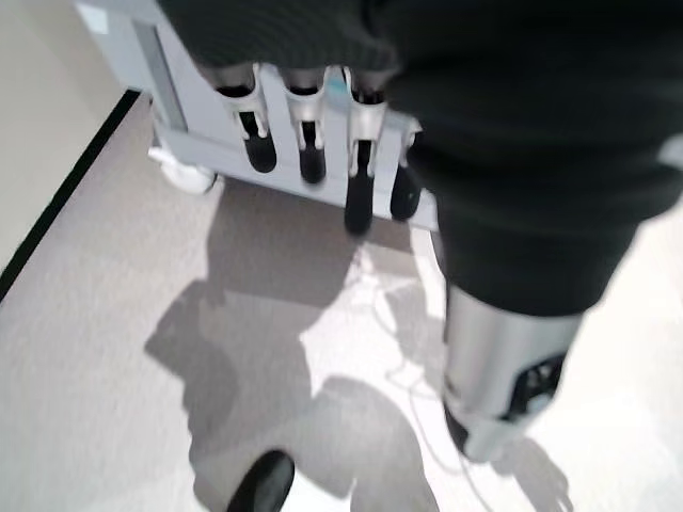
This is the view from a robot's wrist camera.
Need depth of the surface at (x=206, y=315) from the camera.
~55.3 cm

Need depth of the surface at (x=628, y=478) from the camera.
~57.2 cm

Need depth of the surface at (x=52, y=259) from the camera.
~54.1 cm

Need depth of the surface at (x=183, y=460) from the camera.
~47.5 cm

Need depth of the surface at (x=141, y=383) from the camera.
~50.1 cm

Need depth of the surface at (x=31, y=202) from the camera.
~55.4 cm

